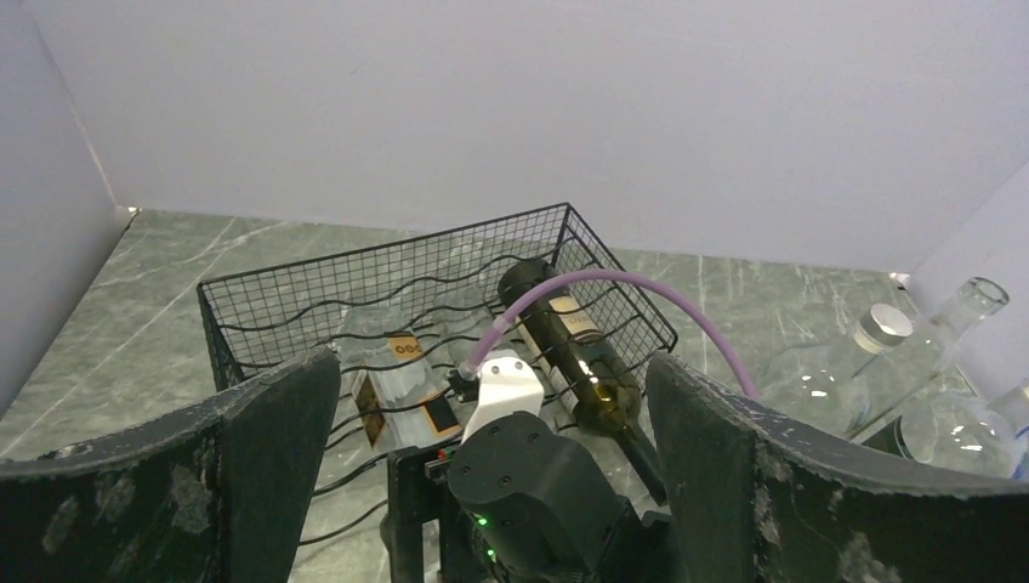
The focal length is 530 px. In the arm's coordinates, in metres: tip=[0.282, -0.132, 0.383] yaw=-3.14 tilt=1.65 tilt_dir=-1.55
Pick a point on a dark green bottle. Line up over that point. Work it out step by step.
Dark green bottle: pixel (584, 352)
Where the gripper would land: below the image
Gap right in the image ≈ 0.128 m
Gap up in the image ≈ 0.238 m
Image right, in the arm's axes = (cos(yaw), sin(yaw)) = (cos(-3.14), sin(-3.14)) = (-1.000, -0.002)
Image up, in the arm's axes = (-sin(yaw), cos(yaw)) = (0.002, -1.000)
Move = gap right × image right + gap up × image up = 0.128 × (-1.000, -0.002) + 0.238 × (0.002, -1.000) = (-0.128, -0.238) m
New position = tip + move = (0.282, -0.132) + (-0.128, -0.238) = (0.154, -0.370) m
Distance to move = √((-0.128)² + (-0.238)²) = 0.270 m
Already lined up (within 0.02 m)? 0.270 ≥ 0.02, so no
